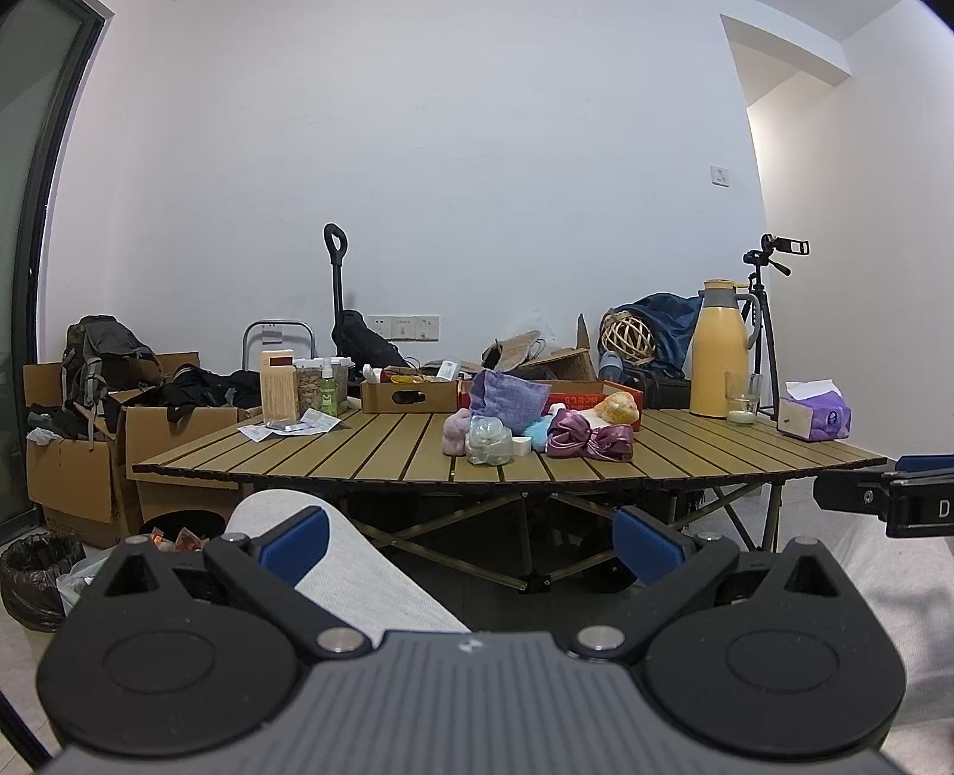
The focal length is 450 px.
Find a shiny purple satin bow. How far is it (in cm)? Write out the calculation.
Position in the image: (571, 437)
Endpoints: (548, 432), (633, 438)
Size in pixels = √((633 - 548)² + (438 - 432)²) = 85 px
Actual size ≈ 11.6 cm
Depth = focal length · actual size / size in pixels = 450 · 11.6 / 85 = 61.4 cm
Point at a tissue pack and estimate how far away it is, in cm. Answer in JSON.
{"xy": [820, 418], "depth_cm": 60.8}
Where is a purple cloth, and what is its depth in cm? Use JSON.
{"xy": [498, 394], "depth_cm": 61.0}
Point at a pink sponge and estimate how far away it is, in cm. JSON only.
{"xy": [458, 423], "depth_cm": 60.3}
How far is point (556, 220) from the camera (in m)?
1.500
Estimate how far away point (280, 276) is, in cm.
150.1
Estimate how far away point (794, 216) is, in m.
2.113
